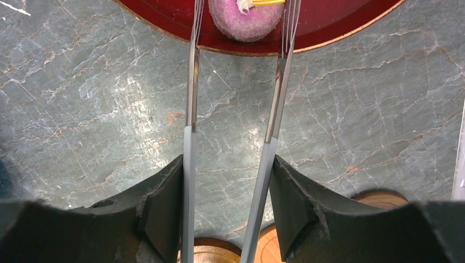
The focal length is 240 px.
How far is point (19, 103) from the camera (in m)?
0.208
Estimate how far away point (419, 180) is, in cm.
23.9
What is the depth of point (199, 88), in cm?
20.5
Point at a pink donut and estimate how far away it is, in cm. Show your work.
Location: (244, 27)
Edge pixels: (213, 18), (277, 24)
Size in pixels = √((277 − 213)² + (24 − 18)²) = 64 px
Real size ≈ 4.6 cm
Depth = focal length × real size ÷ size in pixels = 240 × 4.6 ÷ 64 = 17.2 cm
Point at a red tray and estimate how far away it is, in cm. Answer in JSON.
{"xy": [333, 18], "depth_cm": 18.2}
